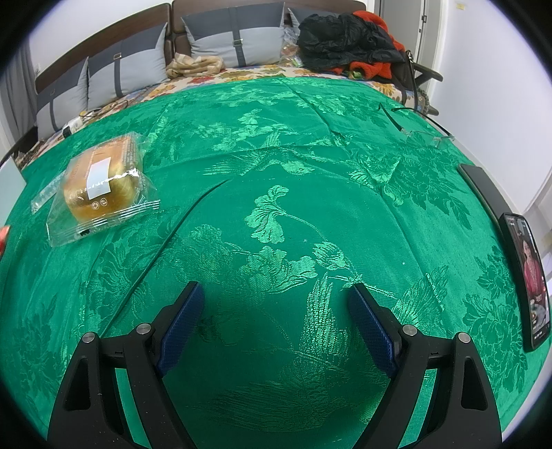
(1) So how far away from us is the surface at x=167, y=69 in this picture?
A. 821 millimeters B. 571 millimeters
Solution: A. 821 millimeters
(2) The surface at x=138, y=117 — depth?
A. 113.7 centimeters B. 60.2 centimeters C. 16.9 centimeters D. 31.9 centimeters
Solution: D. 31.9 centimeters
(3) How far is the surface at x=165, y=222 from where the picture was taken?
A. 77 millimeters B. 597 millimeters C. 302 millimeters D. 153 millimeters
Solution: D. 153 millimeters
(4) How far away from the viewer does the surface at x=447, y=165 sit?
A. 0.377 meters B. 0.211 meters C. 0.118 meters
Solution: B. 0.211 meters
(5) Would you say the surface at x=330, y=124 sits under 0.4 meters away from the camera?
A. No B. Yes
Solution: B. Yes
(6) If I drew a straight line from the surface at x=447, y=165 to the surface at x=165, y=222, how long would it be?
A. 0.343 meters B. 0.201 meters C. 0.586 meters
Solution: A. 0.343 meters
